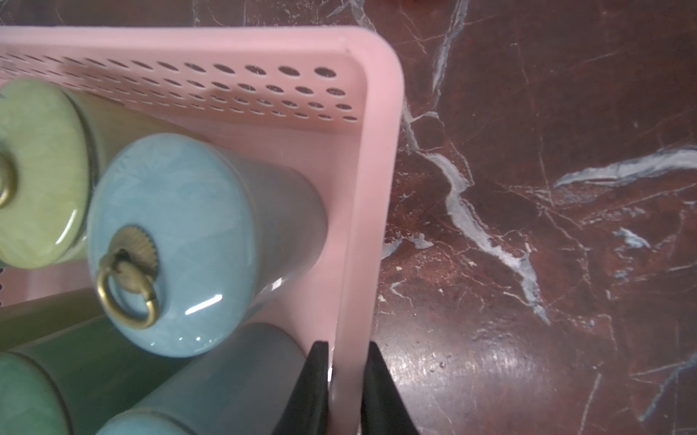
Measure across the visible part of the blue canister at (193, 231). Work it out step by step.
Real span ~ 7.1 cm
Edges: (124, 149), (252, 301)
Span in pixels = sqrt((252 - 124)**2 + (301 - 149)**2) = 199 px
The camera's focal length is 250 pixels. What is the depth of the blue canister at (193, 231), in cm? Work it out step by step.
Depth = focal length * real span / span in pixels = 250 * 7.1 / 199 = 8.9 cm
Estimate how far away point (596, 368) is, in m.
0.136
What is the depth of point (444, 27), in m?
0.147
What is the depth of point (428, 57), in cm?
15.0
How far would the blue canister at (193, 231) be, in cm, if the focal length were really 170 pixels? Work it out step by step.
Depth = focal length * real span / span in pixels = 170 * 7.1 / 199 = 6.1 cm
